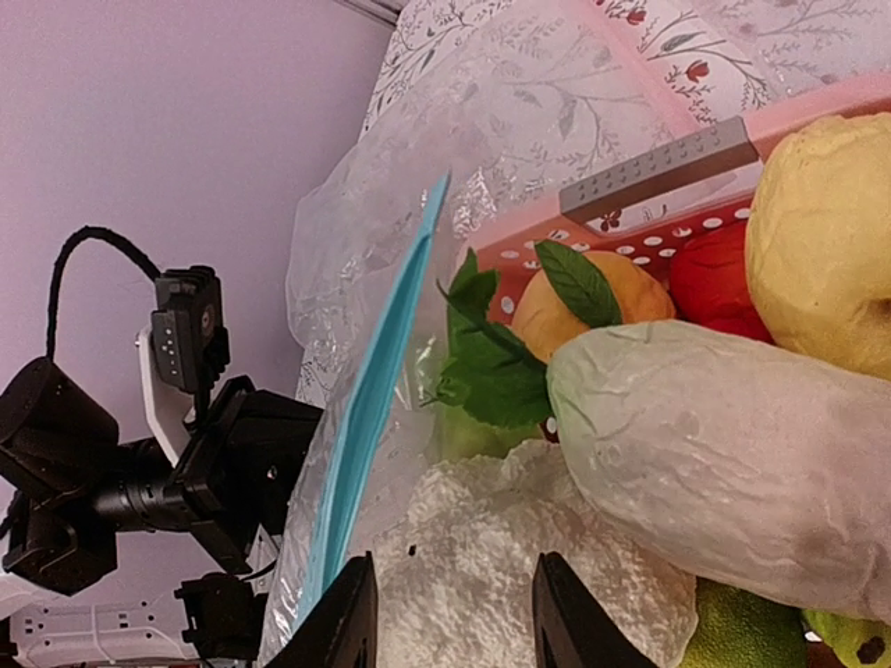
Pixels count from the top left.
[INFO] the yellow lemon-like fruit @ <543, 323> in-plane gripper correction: Right 3.6 centimetres and up 1.2 centimetres.
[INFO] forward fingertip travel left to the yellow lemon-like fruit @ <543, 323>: 10.5 centimetres.
